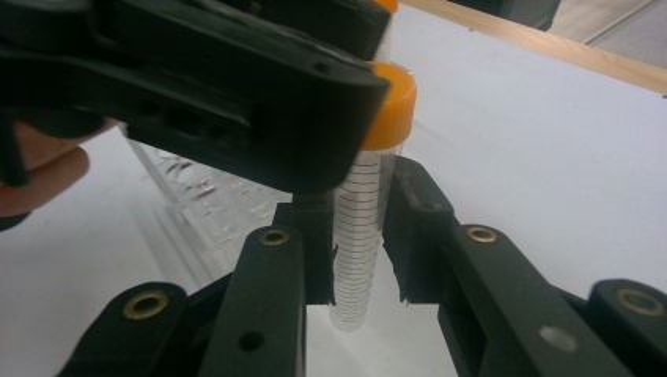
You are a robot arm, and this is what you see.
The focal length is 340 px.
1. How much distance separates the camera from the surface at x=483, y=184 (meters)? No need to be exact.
About 0.24 meters
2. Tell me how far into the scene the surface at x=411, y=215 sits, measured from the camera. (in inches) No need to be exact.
About 3 inches
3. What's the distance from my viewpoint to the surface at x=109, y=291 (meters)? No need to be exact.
About 0.20 meters
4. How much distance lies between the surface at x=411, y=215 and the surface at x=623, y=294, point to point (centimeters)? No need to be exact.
About 4 centimeters
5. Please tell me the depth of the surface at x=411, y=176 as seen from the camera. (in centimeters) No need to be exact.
About 9 centimeters
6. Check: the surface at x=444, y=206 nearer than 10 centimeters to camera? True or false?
True
